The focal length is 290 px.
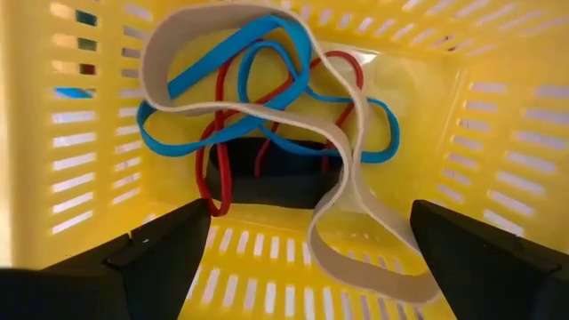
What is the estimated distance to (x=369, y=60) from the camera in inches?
6.43

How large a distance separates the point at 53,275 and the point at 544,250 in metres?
0.097

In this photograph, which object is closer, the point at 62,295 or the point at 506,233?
the point at 62,295

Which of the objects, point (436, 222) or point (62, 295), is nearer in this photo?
point (62, 295)

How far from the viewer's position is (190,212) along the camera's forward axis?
0.299 ft

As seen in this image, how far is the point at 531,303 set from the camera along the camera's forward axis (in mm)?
61

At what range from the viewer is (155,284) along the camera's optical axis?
70 millimetres

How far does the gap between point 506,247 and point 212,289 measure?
0.441ft

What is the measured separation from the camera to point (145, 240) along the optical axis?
0.230 feet

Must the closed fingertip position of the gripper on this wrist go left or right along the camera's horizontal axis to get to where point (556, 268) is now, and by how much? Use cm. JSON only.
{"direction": "right", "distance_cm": 4.5}

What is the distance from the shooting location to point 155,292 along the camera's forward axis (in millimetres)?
70

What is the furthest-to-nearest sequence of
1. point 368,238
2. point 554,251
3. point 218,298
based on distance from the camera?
point 368,238 > point 218,298 > point 554,251

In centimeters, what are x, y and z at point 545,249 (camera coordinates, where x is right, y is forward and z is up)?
(6.1, 6.6, -2.1)

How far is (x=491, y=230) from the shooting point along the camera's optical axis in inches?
3.07

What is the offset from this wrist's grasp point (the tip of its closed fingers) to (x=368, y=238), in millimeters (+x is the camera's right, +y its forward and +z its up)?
(45, 82, -33)

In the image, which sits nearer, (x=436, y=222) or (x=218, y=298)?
(x=436, y=222)

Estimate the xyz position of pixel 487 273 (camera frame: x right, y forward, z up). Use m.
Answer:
(0.051, 0.072, -0.028)

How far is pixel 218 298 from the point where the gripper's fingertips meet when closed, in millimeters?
82

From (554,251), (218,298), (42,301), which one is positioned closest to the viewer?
(42,301)

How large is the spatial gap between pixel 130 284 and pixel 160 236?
0.045 ft

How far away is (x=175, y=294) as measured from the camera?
8.1 cm

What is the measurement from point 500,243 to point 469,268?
0.012 m

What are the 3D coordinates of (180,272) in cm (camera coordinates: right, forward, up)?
(-3.0, 8.3, -3.2)

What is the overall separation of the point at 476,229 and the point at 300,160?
99mm

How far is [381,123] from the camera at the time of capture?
0.568ft

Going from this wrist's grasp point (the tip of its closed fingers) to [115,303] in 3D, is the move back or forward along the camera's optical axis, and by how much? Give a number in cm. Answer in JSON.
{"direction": "back", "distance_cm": 5.2}
